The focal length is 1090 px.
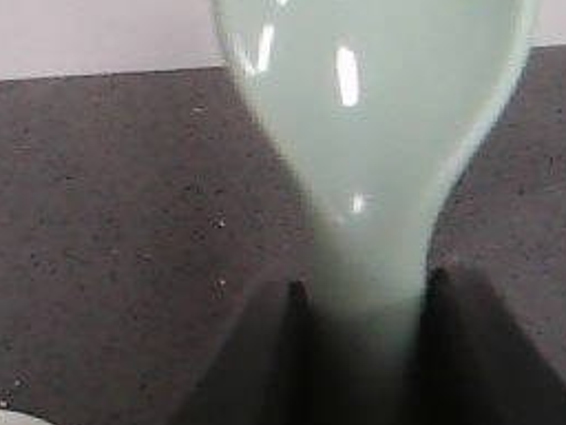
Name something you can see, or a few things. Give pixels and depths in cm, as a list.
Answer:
- spoon [374, 34]: 12.1 cm

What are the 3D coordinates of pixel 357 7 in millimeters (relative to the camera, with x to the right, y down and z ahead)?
(8, -23, 121)

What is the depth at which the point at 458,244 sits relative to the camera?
1.775ft

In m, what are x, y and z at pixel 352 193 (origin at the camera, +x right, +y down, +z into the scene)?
(0.007, -0.002, 0.115)

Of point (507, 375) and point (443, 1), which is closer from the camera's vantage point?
point (507, 375)

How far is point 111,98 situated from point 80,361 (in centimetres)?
16.5

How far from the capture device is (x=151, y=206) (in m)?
0.553

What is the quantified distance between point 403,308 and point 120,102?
50.1 centimetres

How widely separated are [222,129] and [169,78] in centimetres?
4.9

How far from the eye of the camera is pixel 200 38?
602mm

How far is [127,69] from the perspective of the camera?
613mm

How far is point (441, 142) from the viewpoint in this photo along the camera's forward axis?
0.117 m

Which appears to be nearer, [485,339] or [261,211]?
[485,339]

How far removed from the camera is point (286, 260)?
53.3cm

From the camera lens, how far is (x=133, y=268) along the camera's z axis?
20.81 inches

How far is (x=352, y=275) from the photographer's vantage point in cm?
11.3

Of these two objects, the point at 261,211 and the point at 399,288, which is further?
the point at 261,211

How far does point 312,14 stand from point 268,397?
0.047 meters
